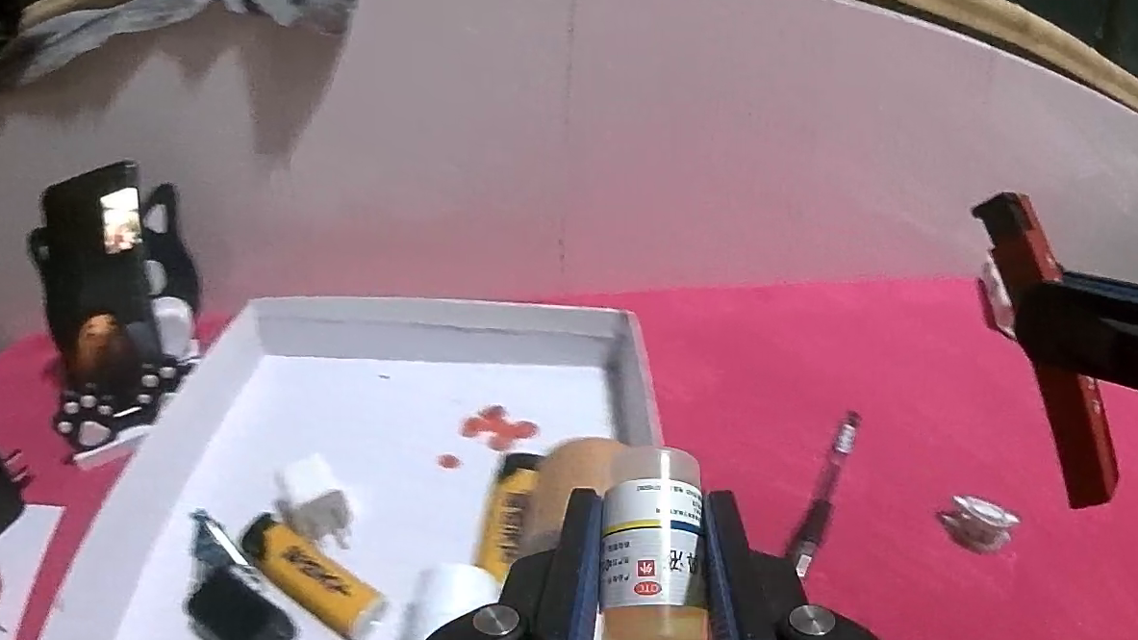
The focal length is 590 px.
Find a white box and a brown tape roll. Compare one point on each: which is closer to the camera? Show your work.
White box: at (368, 384), depth ≈ 33.3 cm
Brown tape roll: at (583, 462), depth ≈ 23.4 cm
Comparison: 23.4 < 33.3
Answer: brown tape roll
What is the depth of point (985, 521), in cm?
26.7
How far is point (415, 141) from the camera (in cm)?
35.7
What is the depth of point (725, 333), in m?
0.43
